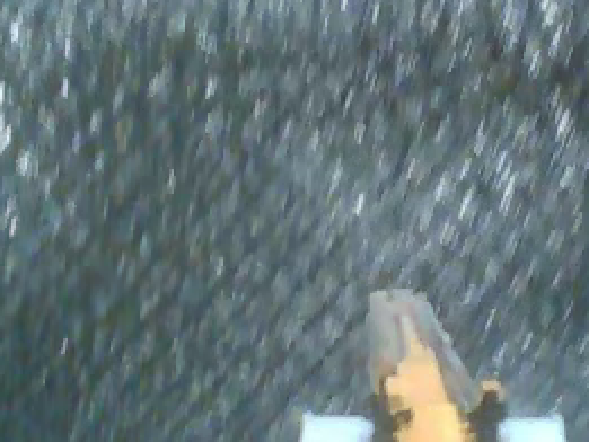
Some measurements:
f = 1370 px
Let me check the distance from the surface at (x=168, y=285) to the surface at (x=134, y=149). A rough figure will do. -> About 4 cm, straight-line.
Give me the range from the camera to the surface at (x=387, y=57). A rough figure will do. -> Roughly 40 cm from the viewpoint.
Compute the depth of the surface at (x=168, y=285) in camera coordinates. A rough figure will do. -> It's roughly 39 cm from the lens.
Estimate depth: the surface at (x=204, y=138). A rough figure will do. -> Somewhere near 39 cm.
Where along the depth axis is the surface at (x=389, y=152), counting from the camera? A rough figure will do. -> About 39 cm from the camera.
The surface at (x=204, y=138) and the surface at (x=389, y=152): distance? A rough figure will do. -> Approximately 5 cm.
